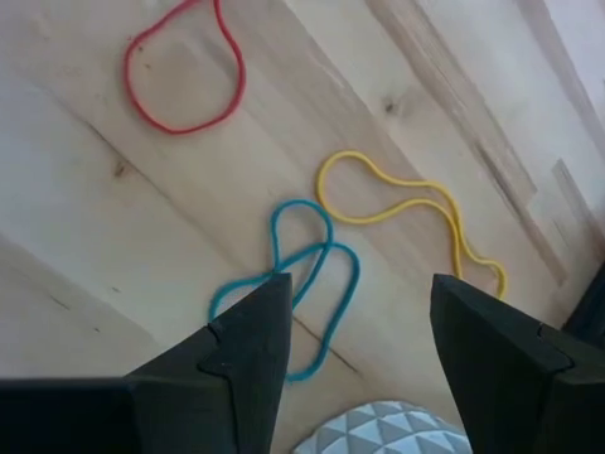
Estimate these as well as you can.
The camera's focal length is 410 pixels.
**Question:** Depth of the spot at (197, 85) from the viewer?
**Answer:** The camera is 15.9 centimetres from the spot at (197, 85).

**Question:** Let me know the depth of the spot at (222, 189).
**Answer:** It's 16.8 centimetres away.

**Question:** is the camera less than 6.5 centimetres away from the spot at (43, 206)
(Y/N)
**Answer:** N

